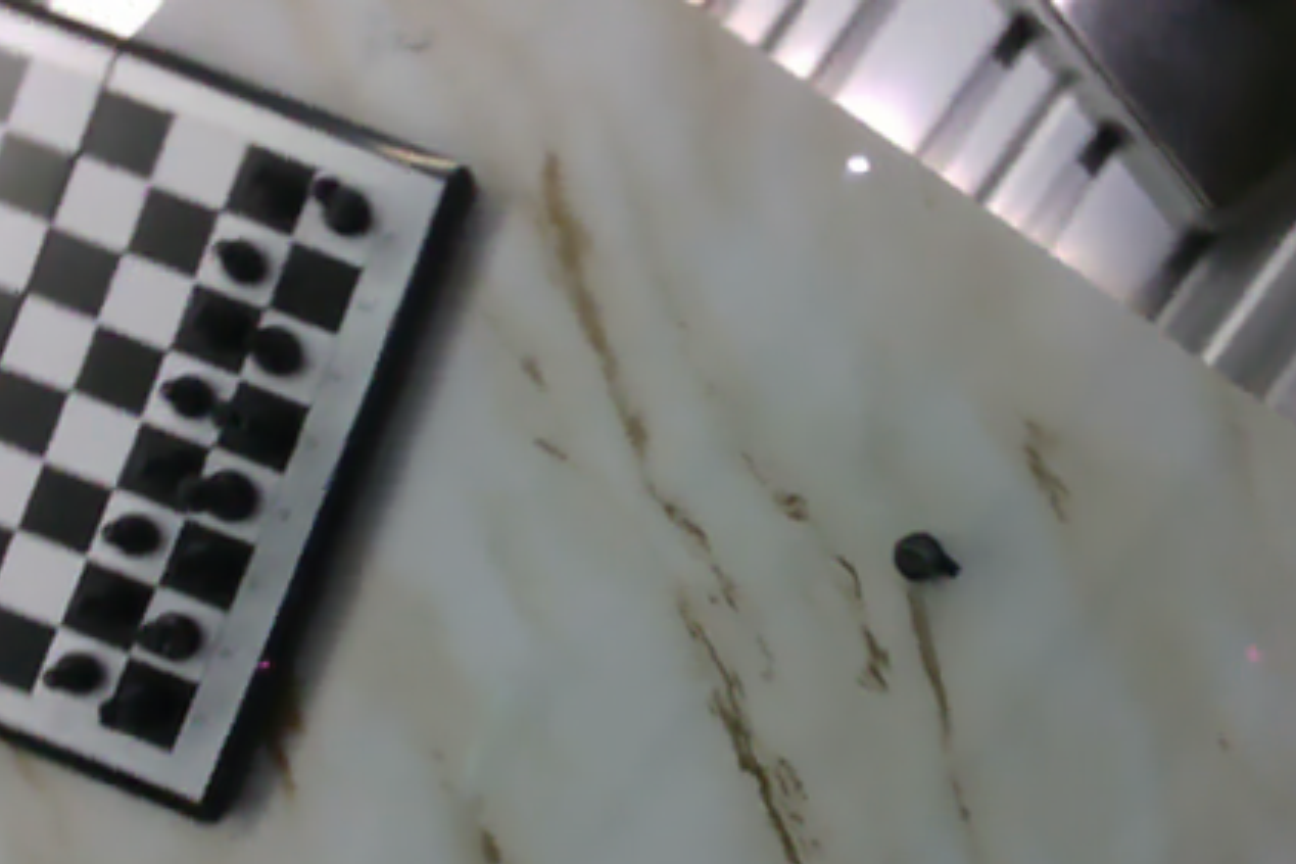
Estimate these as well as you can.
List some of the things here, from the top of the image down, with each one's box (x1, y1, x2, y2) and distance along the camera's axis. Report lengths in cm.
black chess piece: [313, 178, 374, 236]; 40.5 cm
black chess piece: [214, 239, 273, 288]; 40.5 cm
black chess piece: [251, 325, 306, 377]; 40.5 cm
black chess piece: [162, 377, 221, 420]; 40.2 cm
black chess piece: [178, 472, 260, 524]; 40.6 cm
black chess piece: [101, 515, 162, 558]; 40.6 cm
black chess piece: [895, 533, 962, 582]; 41.5 cm
black chess piece: [138, 613, 205, 662]; 40.7 cm
black chess piece: [43, 653, 107, 695]; 40.9 cm

